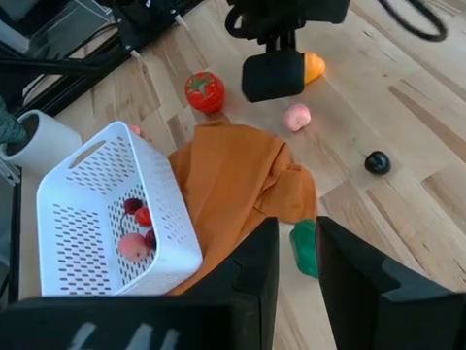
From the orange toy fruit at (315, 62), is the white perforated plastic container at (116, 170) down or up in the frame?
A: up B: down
B
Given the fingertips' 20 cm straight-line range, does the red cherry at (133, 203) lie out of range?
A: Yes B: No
A
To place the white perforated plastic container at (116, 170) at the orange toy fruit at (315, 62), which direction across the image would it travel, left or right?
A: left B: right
B
